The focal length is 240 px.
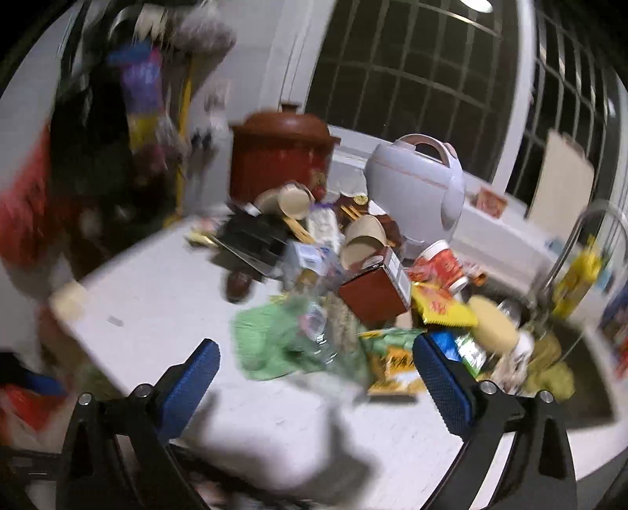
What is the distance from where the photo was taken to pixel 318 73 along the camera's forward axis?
2.182 feet

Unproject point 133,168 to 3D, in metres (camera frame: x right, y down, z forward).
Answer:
(-0.416, -0.235, 0.394)

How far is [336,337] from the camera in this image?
0.185 meters

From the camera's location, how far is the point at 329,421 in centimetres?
17.2

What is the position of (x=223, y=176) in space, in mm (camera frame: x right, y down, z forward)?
(-288, -296, 667)

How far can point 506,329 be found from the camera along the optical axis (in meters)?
0.216

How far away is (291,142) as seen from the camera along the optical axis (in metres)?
0.365

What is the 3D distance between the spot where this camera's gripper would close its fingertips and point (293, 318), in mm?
83

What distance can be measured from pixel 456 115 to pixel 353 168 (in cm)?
49.1

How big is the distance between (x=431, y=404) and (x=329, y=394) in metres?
0.108

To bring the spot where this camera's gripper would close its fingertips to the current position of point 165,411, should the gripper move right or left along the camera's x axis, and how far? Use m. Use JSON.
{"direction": "left", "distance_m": 0.049}

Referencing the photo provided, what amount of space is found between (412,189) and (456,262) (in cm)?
13.7

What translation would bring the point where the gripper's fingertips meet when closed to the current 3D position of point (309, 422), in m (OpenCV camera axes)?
(-0.007, 0.085, 0.040)

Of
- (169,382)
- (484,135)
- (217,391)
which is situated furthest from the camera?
(484,135)

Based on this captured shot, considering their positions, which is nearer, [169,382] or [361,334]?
[169,382]

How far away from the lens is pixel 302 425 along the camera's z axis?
0.165 m

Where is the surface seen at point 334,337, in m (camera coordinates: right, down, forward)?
(0.015, 0.051, 0.183)

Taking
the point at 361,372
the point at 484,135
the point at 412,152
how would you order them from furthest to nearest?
the point at 484,135
the point at 412,152
the point at 361,372

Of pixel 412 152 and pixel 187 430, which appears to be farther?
pixel 412 152

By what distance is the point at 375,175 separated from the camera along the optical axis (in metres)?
0.373

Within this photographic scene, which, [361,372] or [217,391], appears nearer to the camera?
[217,391]

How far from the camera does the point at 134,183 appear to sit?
1.430ft

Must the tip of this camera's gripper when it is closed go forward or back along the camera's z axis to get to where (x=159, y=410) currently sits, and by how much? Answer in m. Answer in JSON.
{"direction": "back", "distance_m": 0.073}

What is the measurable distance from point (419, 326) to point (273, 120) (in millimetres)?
402

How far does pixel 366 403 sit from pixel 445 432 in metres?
0.090

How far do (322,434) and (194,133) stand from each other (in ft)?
2.540

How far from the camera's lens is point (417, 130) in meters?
0.682
